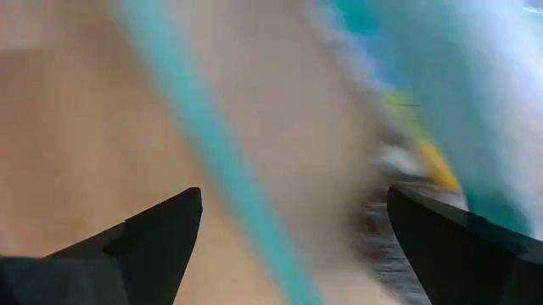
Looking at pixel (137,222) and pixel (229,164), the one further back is pixel (229,164).
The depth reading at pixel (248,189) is 5.9 inches.
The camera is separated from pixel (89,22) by 5.3 inches.
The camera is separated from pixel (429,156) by 5.8 inches.
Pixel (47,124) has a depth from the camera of 5.2 inches.
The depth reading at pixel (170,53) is 5.5 inches.
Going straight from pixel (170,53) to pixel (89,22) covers 1.6 inches.
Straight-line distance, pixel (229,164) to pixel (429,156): 4.3 inches.
